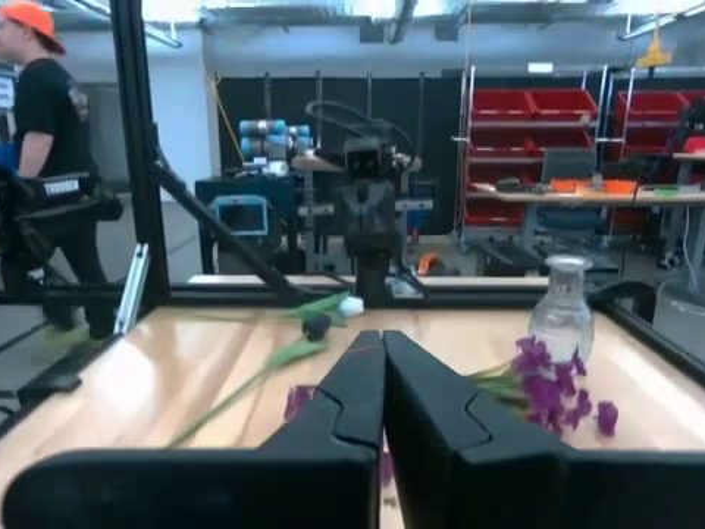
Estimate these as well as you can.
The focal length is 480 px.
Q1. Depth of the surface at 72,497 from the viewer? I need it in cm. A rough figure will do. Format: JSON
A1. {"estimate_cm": 3}

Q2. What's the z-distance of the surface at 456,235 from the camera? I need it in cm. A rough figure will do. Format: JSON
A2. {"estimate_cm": 465}

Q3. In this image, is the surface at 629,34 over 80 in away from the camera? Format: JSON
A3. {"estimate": true}

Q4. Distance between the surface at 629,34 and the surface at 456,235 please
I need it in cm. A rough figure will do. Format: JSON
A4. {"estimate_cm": 248}

